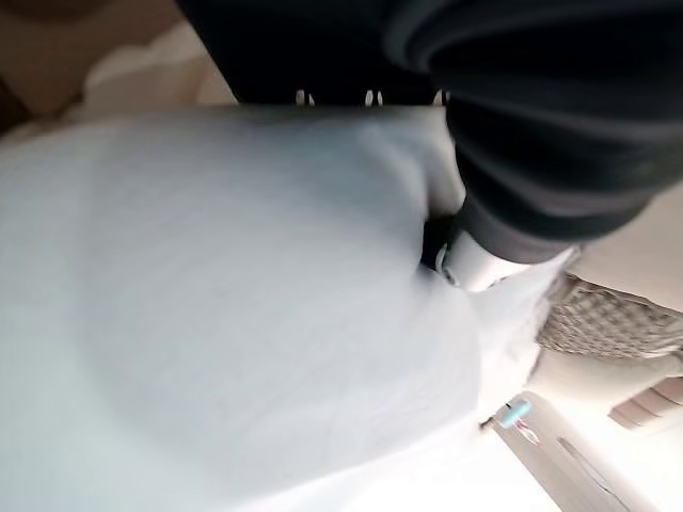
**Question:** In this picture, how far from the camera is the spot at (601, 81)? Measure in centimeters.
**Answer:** 11

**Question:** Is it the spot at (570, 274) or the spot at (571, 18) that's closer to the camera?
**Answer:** spot at (571, 18)

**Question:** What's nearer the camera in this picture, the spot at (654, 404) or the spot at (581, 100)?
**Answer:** spot at (581, 100)

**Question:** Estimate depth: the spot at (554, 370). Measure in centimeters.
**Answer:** 104

